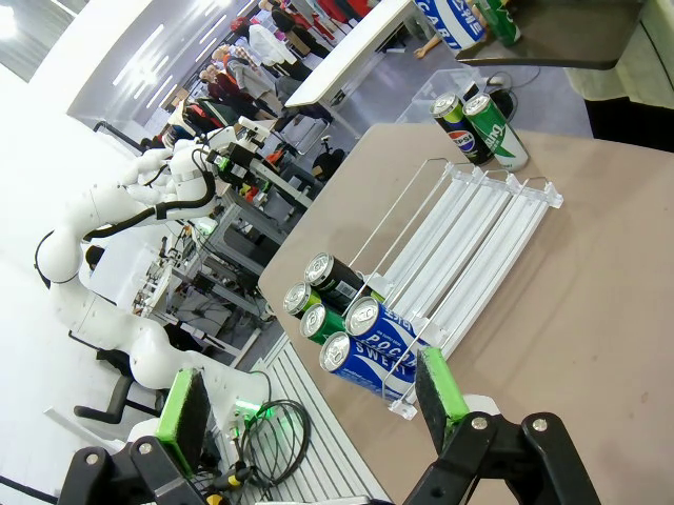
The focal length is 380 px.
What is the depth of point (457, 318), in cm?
51.3
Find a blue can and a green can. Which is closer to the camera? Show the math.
Blue can: at (373, 325), depth ≈ 43.4 cm
Green can: at (319, 323), depth ≈ 51.0 cm
Compare the depths: 43.4 < 51.0
Closer to the camera: blue can
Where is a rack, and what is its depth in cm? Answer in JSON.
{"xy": [478, 218], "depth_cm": 58.1}
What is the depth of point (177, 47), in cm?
418.9
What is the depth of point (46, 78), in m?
2.968
